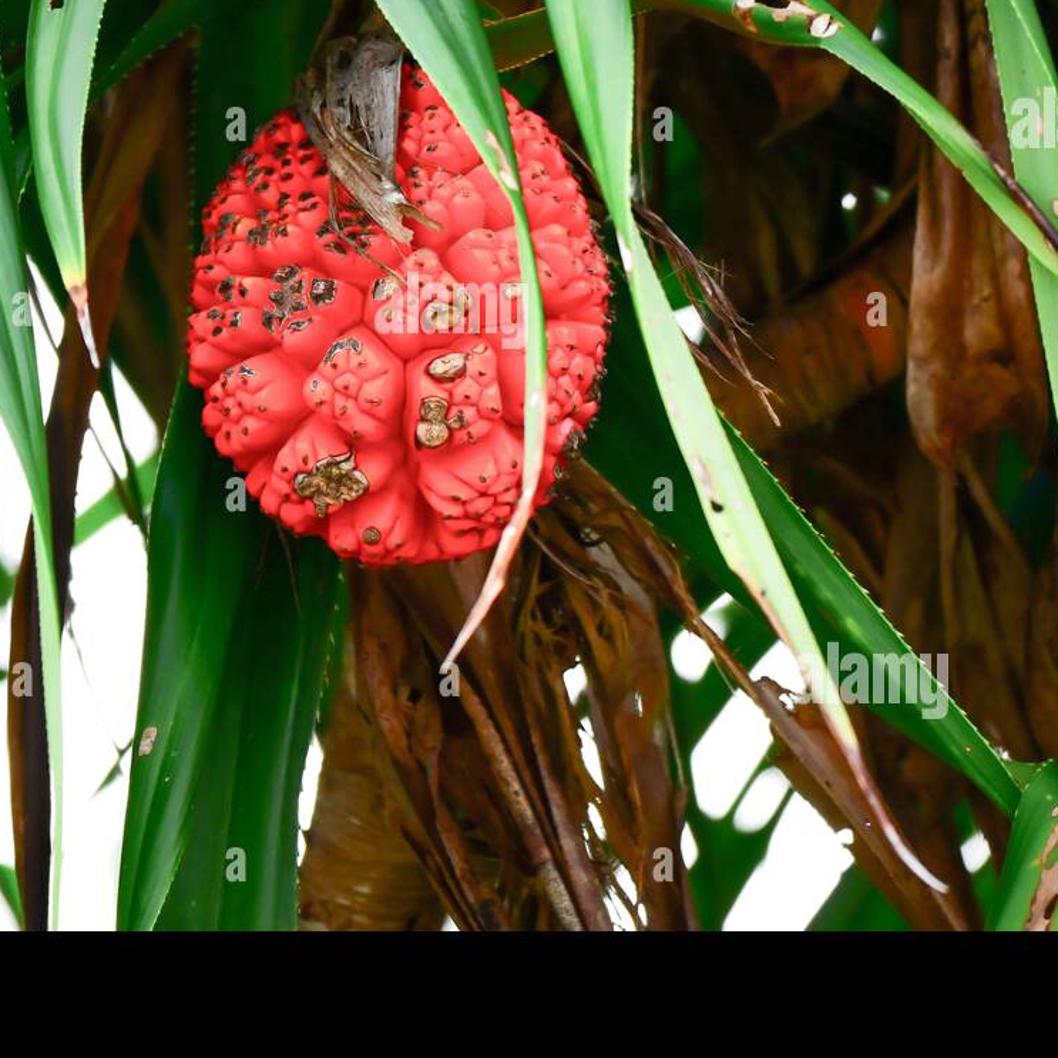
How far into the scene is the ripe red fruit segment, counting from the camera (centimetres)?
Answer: 99.1 cm
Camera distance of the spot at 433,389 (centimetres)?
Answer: 98.4 cm
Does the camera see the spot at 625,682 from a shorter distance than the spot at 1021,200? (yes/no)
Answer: No
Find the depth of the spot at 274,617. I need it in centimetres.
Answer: 117.4 cm
